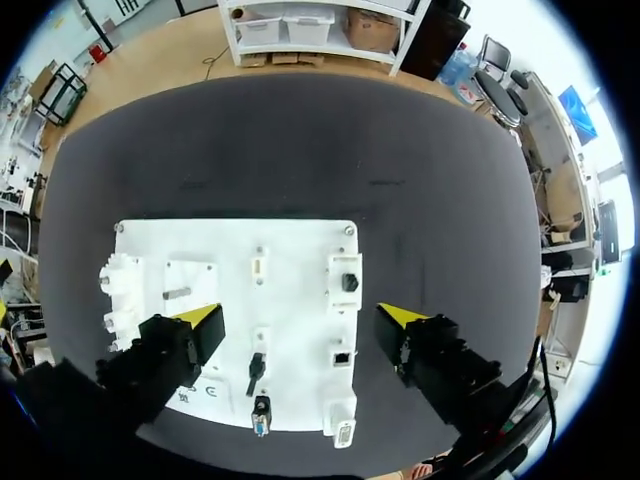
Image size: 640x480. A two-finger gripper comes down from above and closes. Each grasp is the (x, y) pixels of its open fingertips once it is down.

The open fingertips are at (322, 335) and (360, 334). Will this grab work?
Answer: No

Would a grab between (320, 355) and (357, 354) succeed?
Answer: Yes

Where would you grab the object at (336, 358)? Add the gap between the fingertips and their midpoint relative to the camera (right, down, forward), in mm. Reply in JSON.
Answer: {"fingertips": [[340, 369], [341, 334]], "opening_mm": 41, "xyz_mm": [32, 118, 184]}

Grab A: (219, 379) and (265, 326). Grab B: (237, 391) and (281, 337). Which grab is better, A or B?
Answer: B

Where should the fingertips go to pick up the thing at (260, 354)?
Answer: [[241, 364], [278, 370]]

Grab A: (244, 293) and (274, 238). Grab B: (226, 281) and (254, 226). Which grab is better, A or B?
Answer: A

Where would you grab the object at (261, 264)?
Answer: [[243, 266], [278, 266]]

